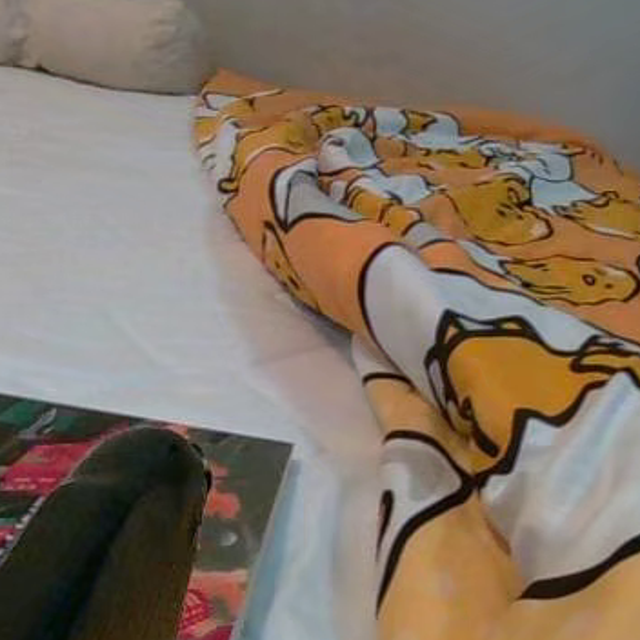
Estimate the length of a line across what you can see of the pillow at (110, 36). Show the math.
Physical span ≈ 25.1 cm
Edges: (27, 25), (204, 50)
Span in the image = sqrt((204 - 27)^2 + (50 - 25)^2) = 179 px
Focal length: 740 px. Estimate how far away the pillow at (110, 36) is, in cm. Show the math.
Depth = focal length * physical span / span in the image = 740 * 25.1 / 179 = 103.8 cm
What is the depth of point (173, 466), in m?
0.09
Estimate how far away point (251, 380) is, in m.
0.42
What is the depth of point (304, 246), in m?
0.45
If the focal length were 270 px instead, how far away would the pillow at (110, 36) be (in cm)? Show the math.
Depth = focal length * physical span / span in the image = 270 * 25.1 / 179 = 37.9 cm
